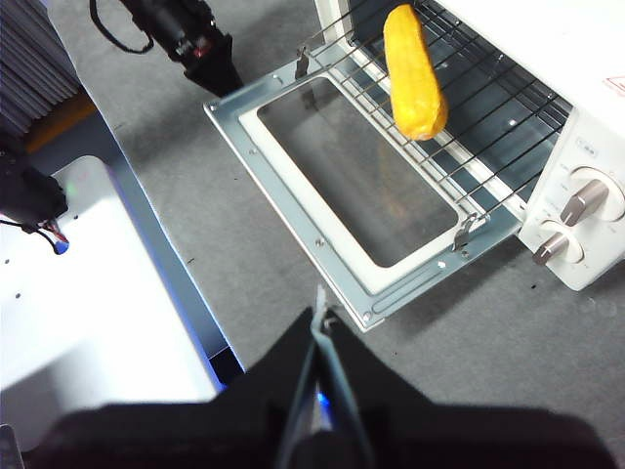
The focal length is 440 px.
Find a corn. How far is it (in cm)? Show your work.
Location: (415, 73)
Opposite edges: (390, 80), (432, 66)
Span in the image = sqrt((432 - 390)^2 + (80 - 66)^2) = 44 px
Actual span ≈ 3.4 cm
Distance = focal length * actual span / span in the image = 440 * 3.4 / 44 = 34.0 cm
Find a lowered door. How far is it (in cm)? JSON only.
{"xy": [288, 195], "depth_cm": 40.9}
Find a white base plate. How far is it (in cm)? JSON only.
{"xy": [99, 294], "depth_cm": 46.9}
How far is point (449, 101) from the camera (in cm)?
47.4
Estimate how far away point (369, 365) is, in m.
0.093
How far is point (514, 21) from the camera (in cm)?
25.5
